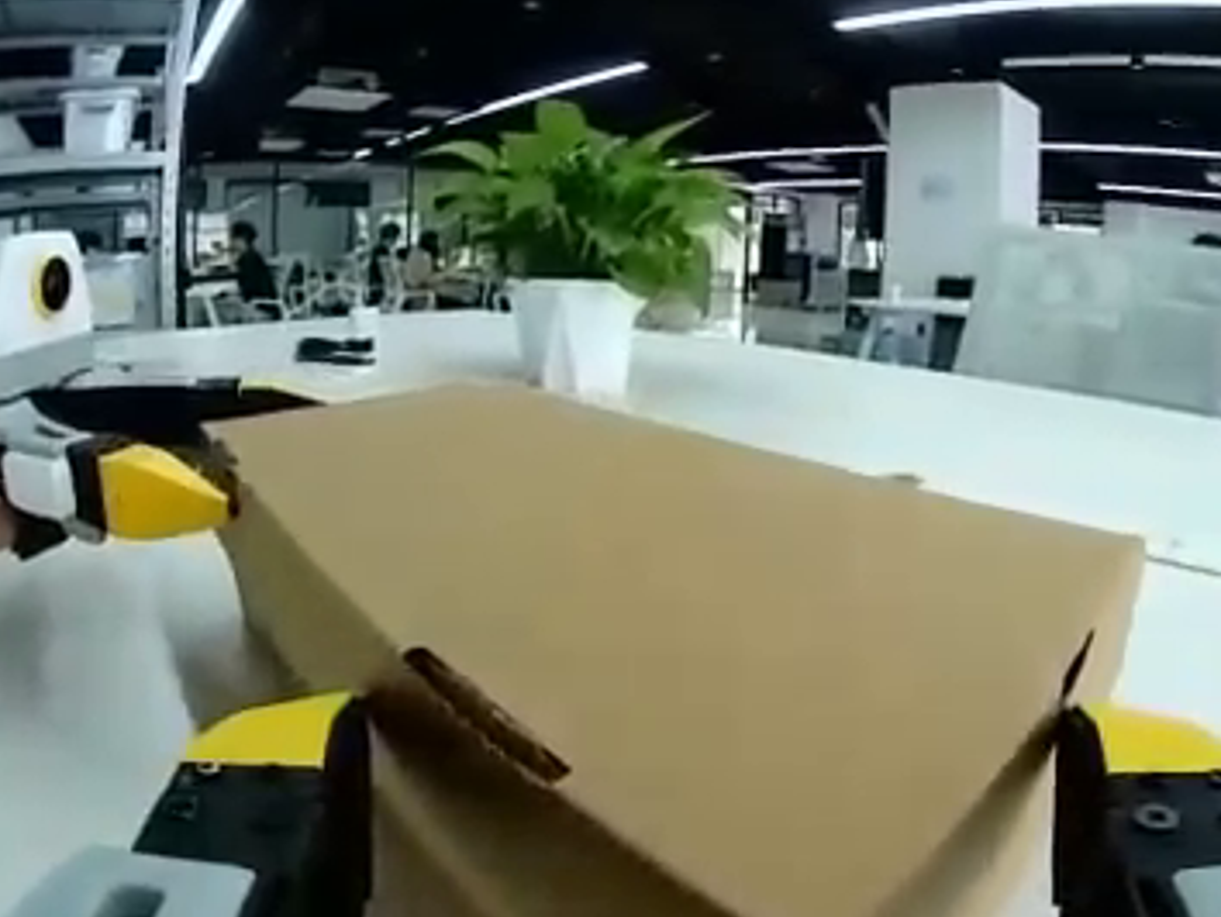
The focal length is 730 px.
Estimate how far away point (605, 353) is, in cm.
84.1
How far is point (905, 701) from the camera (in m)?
0.10
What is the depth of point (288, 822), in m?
0.07
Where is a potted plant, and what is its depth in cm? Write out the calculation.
Position in the image: (584, 215)
Edge pixels: (513, 280), (714, 173)
Size in the image = sqrt((714 - 513)**2 + (280 - 173)**2) = 228 px
Real size ~ 26.1 cm
Distance = focal length * real size / size in the image = 730 * 26.1 / 228 = 83.6 cm
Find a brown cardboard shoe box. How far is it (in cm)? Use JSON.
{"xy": [715, 698], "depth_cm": 9.7}
